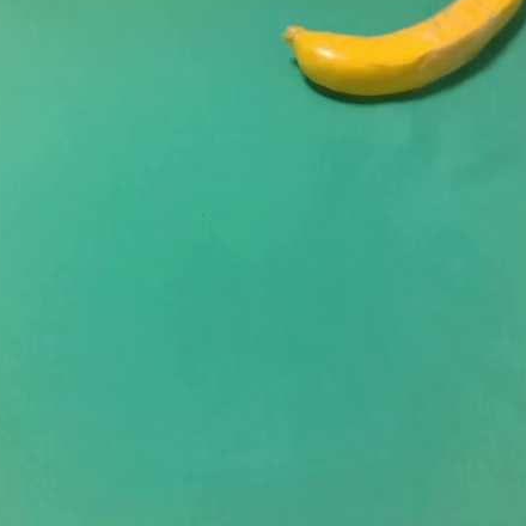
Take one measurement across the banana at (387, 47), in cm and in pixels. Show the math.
Real size ≈ 15.2 cm
Opposite edges: (303, 71), (515, 12)
Apparent size = √((515 − 303)² + (71 − 12)²) = 220 px
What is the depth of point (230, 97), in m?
0.47
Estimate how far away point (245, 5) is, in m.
0.52
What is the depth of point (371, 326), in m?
0.39
